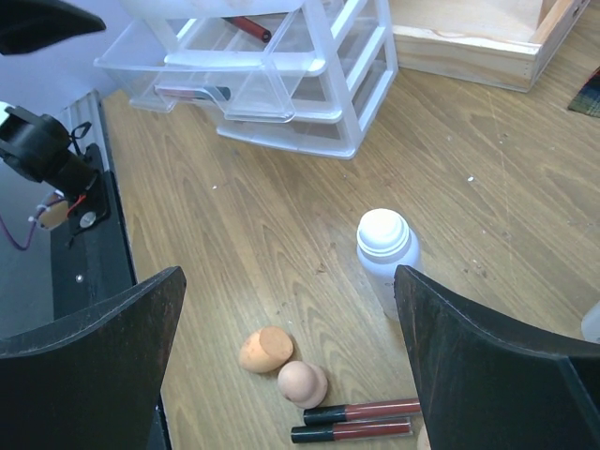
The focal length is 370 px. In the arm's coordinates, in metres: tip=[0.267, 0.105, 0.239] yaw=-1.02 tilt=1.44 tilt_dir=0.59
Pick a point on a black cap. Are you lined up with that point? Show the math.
Black cap: pixel (303, 435)
Going straight down, the gripper lands at: (375, 374)
Error right in the image ≈ -0.066 m
Error up in the image ≈ -0.046 m
Image right, in the arm's axes = (cos(yaw), sin(yaw)) = (cos(-1.02), sin(-1.02)) = (0.523, -0.852)
Image up, in the arm's axes = (-sin(yaw), cos(yaw)) = (0.852, 0.523)
Move = error right * image right + error up * image up = -0.066 * (0.523, -0.852) + (-0.046) * (0.852, 0.523) = (-0.074, 0.032) m
New position = tip + move = (0.267, 0.105) + (-0.074, 0.032) = (0.193, 0.137) m
Distance to move = sqrt((-0.074)^2 + 0.032^2) = 0.081 m
Lined up (within 0.02 m)? 0.081 >= 0.02, so no
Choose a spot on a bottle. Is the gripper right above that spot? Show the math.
Bottle: pixel (388, 244)
Going straight down, the gripper lands at: (375, 374)
Error right in the image ≈ 0.038 m
Error up in the image ≈ 0.050 m
Image right, in the arm's axes = (cos(yaw), sin(yaw)) = (cos(-1.02), sin(-1.02)) = (0.523, -0.852)
Image up, in the arm's axes = (-sin(yaw), cos(yaw)) = (0.852, 0.523)
Move = error right * image right + error up * image up = 0.038 * (0.523, -0.852) + 0.050 * (0.852, 0.523) = (0.062, -0.006) m
New position = tip + move = (0.267, 0.105) + (0.062, -0.006) = (0.329, 0.099) m
Distance to move = sqrt(0.062^2 + (-0.006)^2) = 0.062 m
Lined up (within 0.02 m)? 0.062 >= 0.02, so no
